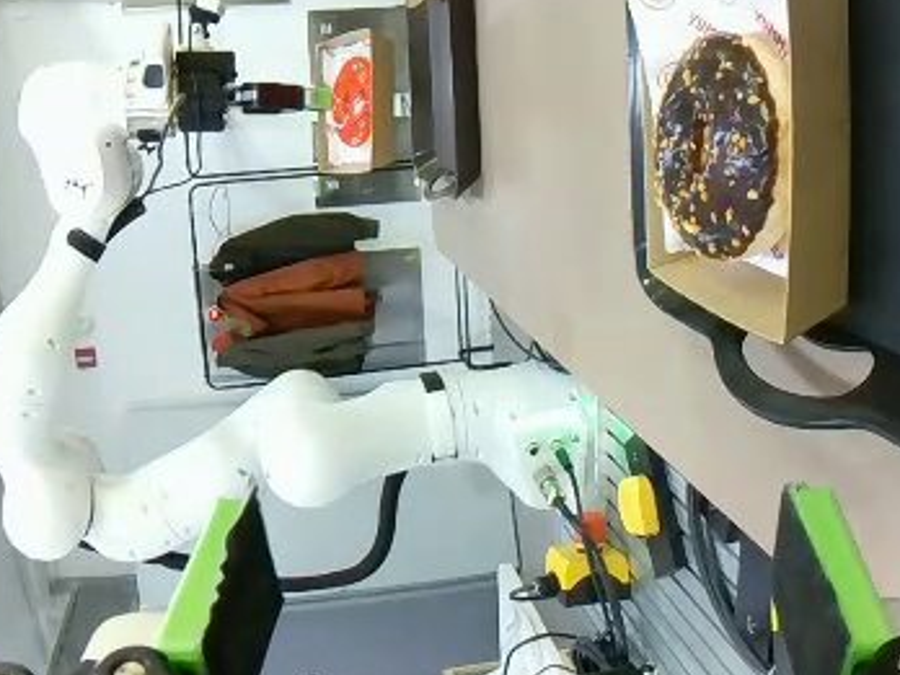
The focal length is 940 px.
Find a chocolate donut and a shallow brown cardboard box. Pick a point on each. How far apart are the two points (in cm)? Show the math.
Chocolate donut: at (715, 125), depth ≈ 37.3 cm
Shallow brown cardboard box: at (771, 306), depth ≈ 34.8 cm
Offset across the image ≈ 7.4 cm
Depth offset = 37.3 − 34.8 = 2.5 cm
Total distance = √(offset across the image² + depth offset²) = √(7.4² + 2.5²) = 7.8 cm
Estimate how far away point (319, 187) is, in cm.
451.1
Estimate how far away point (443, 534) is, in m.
4.409
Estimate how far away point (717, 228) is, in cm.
37.9
